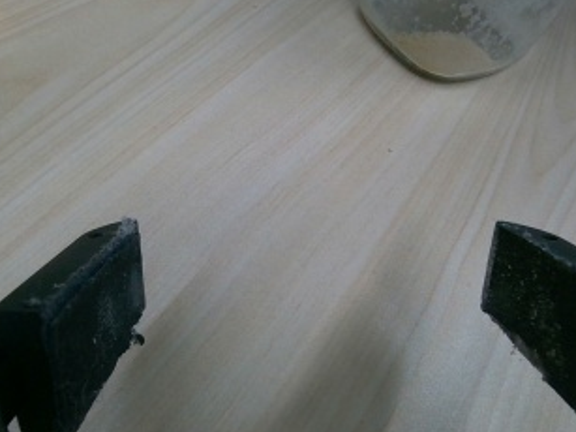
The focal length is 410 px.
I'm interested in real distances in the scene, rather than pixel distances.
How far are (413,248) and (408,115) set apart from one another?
6.2 centimetres

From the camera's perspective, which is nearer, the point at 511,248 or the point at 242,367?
the point at 511,248

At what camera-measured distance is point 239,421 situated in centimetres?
10.3

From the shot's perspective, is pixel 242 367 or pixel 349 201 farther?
pixel 349 201

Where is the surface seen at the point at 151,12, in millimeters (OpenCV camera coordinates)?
(-60, -90, 176)

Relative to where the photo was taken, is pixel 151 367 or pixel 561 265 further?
pixel 151 367

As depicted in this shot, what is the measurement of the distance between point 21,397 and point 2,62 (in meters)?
0.142

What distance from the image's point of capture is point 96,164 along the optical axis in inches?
5.26

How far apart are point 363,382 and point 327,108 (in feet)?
0.337

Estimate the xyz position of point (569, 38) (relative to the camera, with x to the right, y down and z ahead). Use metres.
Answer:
(0.150, -0.094, 0.218)

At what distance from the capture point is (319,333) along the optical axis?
0.118 meters

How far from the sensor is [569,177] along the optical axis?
166 millimetres

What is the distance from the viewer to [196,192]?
135 mm

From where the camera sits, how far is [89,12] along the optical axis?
0.170 m

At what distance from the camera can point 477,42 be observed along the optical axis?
191mm

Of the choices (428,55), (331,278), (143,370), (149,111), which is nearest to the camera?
(143,370)

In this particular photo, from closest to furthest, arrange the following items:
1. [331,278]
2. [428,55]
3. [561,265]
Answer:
[561,265]
[331,278]
[428,55]

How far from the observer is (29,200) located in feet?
0.405

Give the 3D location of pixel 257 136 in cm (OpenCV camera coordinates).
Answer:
(-1.1, -2.9, 15.1)

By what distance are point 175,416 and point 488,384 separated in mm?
88

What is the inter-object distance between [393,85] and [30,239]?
5.87 inches

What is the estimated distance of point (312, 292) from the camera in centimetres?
12.4

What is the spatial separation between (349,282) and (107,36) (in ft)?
0.452
